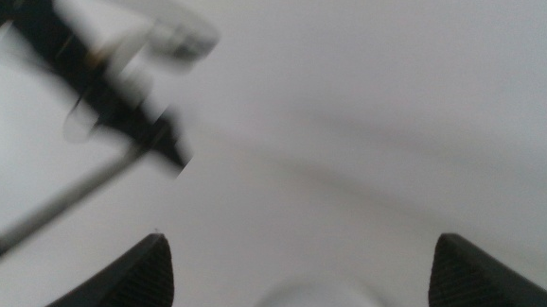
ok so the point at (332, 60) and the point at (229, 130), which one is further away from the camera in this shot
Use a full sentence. Of the two, the point at (332, 60) and the point at (229, 130), the farther is the point at (229, 130).
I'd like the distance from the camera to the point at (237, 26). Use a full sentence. Judging by eye, the point at (237, 26) is 716 mm from the camera.
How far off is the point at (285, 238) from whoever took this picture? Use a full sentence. The camera sees the point at (285, 238) at a depth of 671 mm.
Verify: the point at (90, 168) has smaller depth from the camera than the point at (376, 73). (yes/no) no
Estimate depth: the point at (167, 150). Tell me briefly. The point at (167, 150) sits 460 mm from the camera.
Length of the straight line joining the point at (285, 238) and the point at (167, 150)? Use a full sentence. A string stretched from the point at (285, 238) to the point at (167, 150) would measure 283 mm.
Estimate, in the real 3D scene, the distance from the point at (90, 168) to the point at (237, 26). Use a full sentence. The distance separating the point at (90, 168) and the point at (237, 26) is roughly 410 mm.
